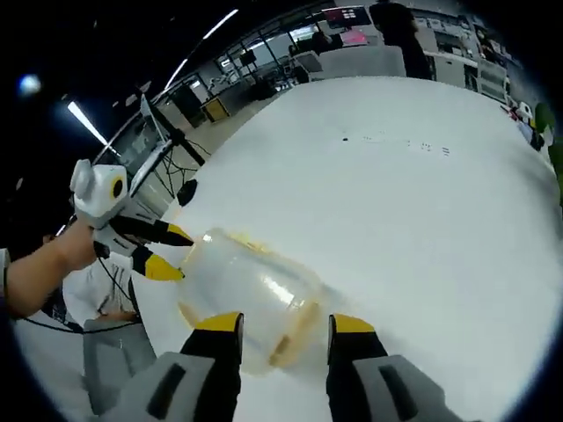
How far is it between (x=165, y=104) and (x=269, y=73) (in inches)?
93.31

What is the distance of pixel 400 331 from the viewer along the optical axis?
0.447 ft

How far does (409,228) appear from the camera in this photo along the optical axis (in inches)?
7.50

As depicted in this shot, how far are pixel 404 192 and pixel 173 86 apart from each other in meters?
4.95

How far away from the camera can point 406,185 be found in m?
0.22

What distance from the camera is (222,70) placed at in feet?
9.93

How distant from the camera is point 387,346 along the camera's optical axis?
13.4cm

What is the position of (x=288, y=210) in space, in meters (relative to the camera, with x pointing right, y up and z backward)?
(0.008, 0.021, -0.296)

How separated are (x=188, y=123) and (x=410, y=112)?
4.44m

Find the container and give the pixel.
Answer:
(251, 287)

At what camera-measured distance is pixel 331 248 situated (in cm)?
22.7

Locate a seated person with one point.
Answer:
[98, 291]

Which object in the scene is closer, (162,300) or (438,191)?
(438,191)

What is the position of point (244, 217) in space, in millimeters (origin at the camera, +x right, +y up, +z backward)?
(-69, 11, -333)

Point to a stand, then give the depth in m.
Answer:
(171,141), 0.560 m

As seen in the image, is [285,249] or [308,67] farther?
[308,67]

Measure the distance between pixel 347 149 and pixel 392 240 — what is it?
205mm

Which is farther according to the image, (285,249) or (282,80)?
(282,80)

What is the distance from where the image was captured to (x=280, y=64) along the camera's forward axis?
2.81m

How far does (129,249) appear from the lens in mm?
161
